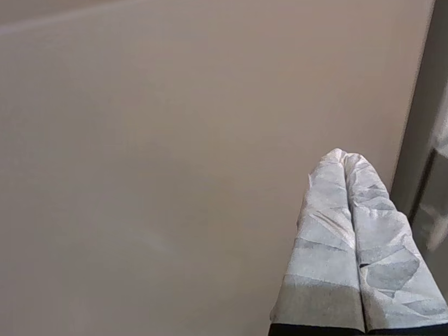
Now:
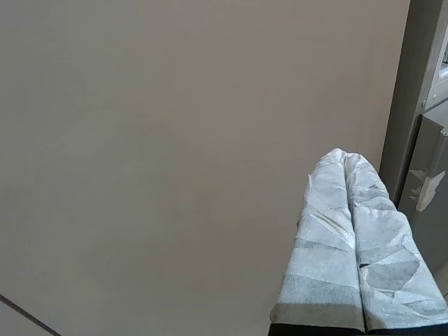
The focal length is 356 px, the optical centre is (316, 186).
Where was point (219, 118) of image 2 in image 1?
[209, 177]
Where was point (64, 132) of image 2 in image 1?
[13, 218]
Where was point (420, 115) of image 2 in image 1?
[433, 150]
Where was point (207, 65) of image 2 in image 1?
[192, 122]
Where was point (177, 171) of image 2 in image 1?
[160, 239]
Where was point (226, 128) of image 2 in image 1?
[217, 186]
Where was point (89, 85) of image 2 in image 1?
[42, 161]
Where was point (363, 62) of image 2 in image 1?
[374, 98]
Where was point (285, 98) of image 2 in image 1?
[286, 146]
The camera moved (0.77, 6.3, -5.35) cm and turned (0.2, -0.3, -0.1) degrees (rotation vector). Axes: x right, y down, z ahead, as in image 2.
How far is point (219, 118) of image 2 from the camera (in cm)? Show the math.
Match in image 1: (209, 177)
Lens distortion: small
Without the rotation = (209, 177) rotated by (-0.2, 0.3, 0.1) degrees = (211, 178)
Disparity in y = 178 - 118 = 60 px
Pixels from centre = 178 - 186 = -8 px
Depth = (focal length · move down - pixels from centre · move ahead) / disparity = (356 · 6.3 - (-8) · (-5.35)) / 60 = (2242.8 - 42.8) / 60 = 2200 / 60 = 36.7 cm
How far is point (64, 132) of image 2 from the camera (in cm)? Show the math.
Match in image 1: (13, 218)
Lens distortion: too large to triangulate
Estimated depth ≈ 27.6 cm
